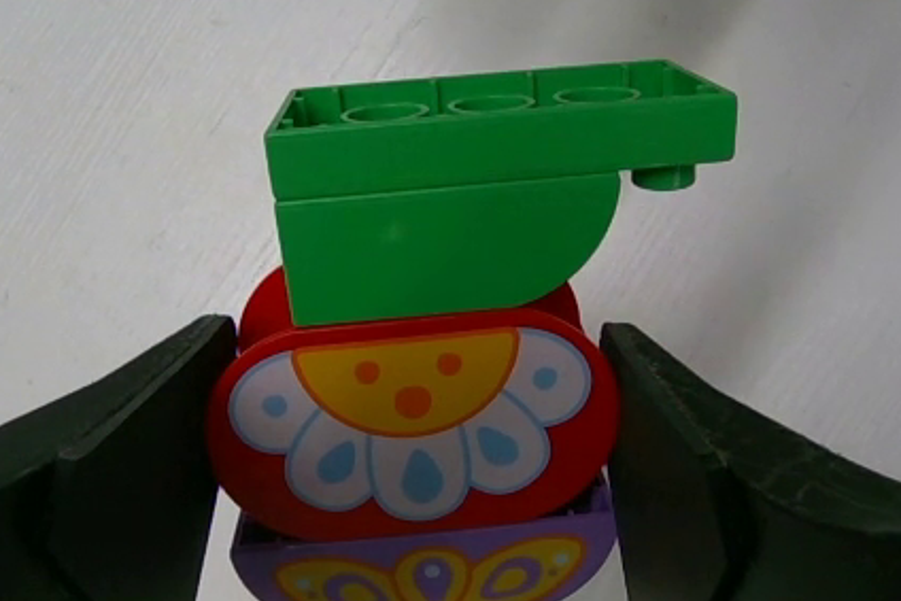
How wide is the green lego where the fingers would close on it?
About 5.7 cm.
